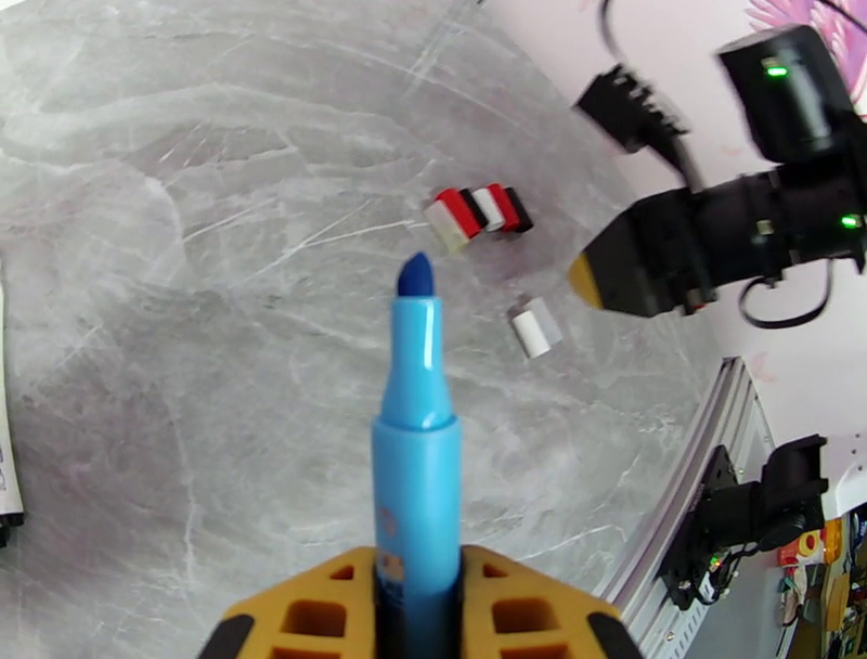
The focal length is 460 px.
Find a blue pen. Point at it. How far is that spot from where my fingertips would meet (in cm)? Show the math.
Where the fingertips would meet: at (434, 563), depth: about 9.0 cm
Blue pen: at (416, 428), depth: about 6.7 cm
Forward = object depth - fingertip depth = 6.7 - 9.0 = -2.3 cm
Right of the fingertips: about -0.3 cm
Down from the fingertips: about -3.5 cm
Straight-line distance = sqrt(forward^2 + right^2 + down^2) = sqrt((-2.3)^2 + (-0.3)^2 + (-3.5)^2) = 4.2 cm
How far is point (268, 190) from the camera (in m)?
0.26
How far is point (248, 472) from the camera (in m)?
0.20
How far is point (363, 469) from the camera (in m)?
0.23
